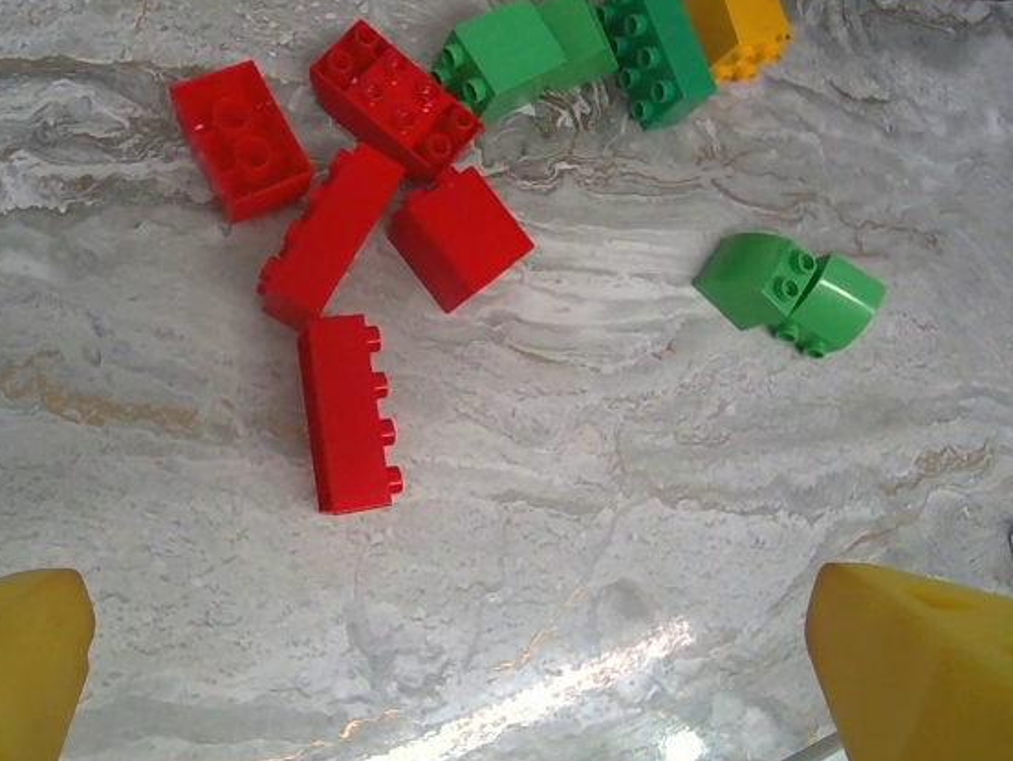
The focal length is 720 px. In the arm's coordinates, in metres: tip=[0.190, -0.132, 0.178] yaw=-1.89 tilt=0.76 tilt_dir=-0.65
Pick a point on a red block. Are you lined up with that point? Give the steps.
Red block: at (250, 154)
Where the gripper would land if it went straight down: (301, 562)
Gap right in the picture: about -0.028 m
Gap up in the picture: about 0.138 m
Picture right, in the arm's axes = (cos(yaw), sin(yaw)) = (cos(-1.89), sin(-1.89)) = (-0.314, -0.949)
Picture up, in the arm's axes = (-sin(yaw), cos(yaw)) = (0.949, -0.314)
Move = gap right * picture right + gap up * picture up = -0.028 * (-0.314, -0.949) + 0.138 * (0.949, -0.314) = (0.140, -0.017) m
New position = tip + move = (0.190, -0.132) + (0.140, -0.017) = (0.330, -0.149) m
Length of the move = sqrt(0.140^2 + (-0.017)^2) = 0.141 m
Lined up (within 0.02 m)? 0.141 >= 0.02, so no
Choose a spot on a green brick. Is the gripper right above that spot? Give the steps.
Green brick: at (665, 76)
Where the gripper would land if it went straight down: (301, 562)
Gap right in the picture: about 0.141 m
Gap up in the picture: about 0.199 m
Picture right, in the arm's axes = (cos(yaw), sin(yaw)) = (cos(-1.89), sin(-1.89)) = (-0.314, -0.949)
Picture up, in the arm's axes = (-sin(yaw), cos(yaw)) = (0.949, -0.314)
Move = gap right * picture right + gap up * picture up = 0.141 * (-0.314, -0.949) + 0.199 * (0.949, -0.314) = (0.145, -0.196) m
New position = tip + move = (0.190, -0.132) + (0.145, -0.196) = (0.335, -0.328) m
Length of the move = sqrt(0.145^2 + (-0.196)^2) = 0.244 m
Lined up (within 0.02 m)? 0.244 >= 0.02, so no
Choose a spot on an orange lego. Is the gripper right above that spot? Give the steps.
Orange lego: at (733, 8)
Where the gripper would land if it went straight down: (301, 562)
Gap right in the picture: about 0.175 m
Gap up in the picture: about 0.237 m
Picture right, in the arm's axes = (cos(yaw), sin(yaw)) = (cos(-1.89), sin(-1.89)) = (-0.314, -0.949)
Picture up, in the arm's axes = (-sin(yaw), cos(yaw)) = (0.949, -0.314)
Move = gap right * picture right + gap up * picture up = 0.175 * (-0.314, -0.949) + 0.237 * (0.949, -0.314) = (0.170, -0.240) m
New position = tip + move = (0.190, -0.132) + (0.170, -0.240) = (0.360, -0.372) m
Length of the move = sqrt(0.170^2 + (-0.240)^2) = 0.294 m
Lined up (within 0.02 m)? 0.294 >= 0.02, so no
